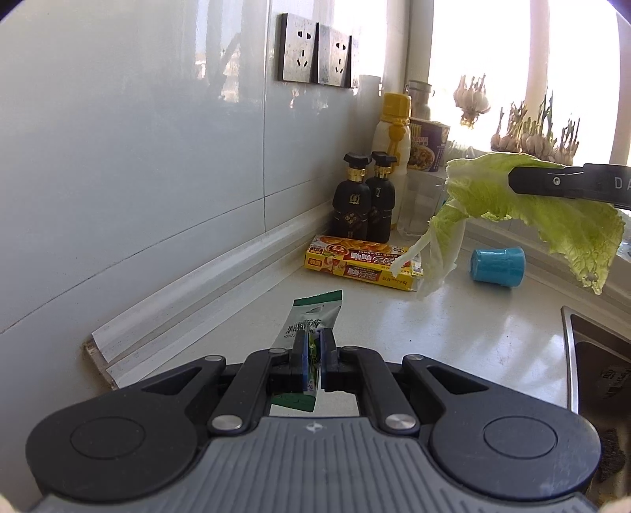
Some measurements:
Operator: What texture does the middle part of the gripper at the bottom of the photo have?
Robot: It has a ribbed texture with many fine parallel ridges.
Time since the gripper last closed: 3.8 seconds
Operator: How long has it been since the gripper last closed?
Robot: It has been 3.8 seconds since the gripper last closed.
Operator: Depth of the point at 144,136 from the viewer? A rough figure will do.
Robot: 17 centimeters
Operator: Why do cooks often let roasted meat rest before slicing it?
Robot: Resting helps the meat keep more of its juices when it is cut.
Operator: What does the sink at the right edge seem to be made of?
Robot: The sink seems to be made of metal, probably stainless steel.
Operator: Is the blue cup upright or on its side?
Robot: Lying on its side
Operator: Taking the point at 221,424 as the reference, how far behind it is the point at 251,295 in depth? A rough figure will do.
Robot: 26 centimeters
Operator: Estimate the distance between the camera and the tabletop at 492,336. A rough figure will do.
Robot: 29 centimeters
